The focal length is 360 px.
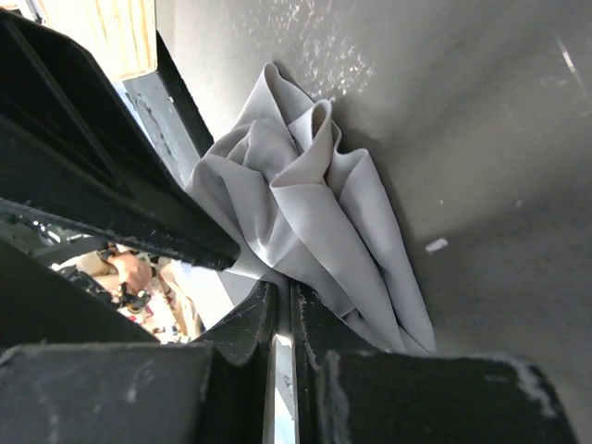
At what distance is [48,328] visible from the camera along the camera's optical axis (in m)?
0.102

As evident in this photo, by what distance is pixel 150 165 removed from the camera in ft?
0.350

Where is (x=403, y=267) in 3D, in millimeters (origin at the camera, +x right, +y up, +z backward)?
(29, -11, -96)

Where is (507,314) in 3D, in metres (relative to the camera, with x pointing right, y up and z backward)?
(0.046, -0.019, -0.077)

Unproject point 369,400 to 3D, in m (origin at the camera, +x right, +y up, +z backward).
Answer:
(0.006, -0.015, -0.031)

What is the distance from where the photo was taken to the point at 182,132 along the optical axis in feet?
0.820

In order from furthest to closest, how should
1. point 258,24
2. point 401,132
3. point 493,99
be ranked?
point 258,24 > point 401,132 > point 493,99

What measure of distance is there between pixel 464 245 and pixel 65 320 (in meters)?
0.113

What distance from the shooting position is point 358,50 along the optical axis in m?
0.082

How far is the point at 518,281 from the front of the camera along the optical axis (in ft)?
0.234

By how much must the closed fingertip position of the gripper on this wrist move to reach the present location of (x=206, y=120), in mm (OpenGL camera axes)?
(-45, 77, -49)

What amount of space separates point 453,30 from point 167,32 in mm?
176

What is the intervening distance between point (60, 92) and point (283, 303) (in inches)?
3.04

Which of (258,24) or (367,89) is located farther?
(258,24)

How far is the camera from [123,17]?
7.51 inches

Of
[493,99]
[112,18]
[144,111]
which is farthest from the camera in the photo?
[144,111]

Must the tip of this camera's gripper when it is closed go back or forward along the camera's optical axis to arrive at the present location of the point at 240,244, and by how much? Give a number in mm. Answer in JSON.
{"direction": "back", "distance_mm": 29}

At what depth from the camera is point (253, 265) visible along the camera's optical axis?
122 mm

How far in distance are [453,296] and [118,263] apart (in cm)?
98.1

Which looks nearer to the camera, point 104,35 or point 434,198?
point 434,198

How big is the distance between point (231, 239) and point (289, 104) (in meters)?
0.045

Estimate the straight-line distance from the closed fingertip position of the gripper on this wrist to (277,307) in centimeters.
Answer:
5.0

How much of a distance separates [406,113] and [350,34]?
0.023 m

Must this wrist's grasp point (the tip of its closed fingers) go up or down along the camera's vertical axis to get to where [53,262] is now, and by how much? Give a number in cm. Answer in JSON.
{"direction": "down", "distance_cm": 7.4}

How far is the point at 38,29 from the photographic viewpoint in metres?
0.091

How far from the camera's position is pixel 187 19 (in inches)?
6.31
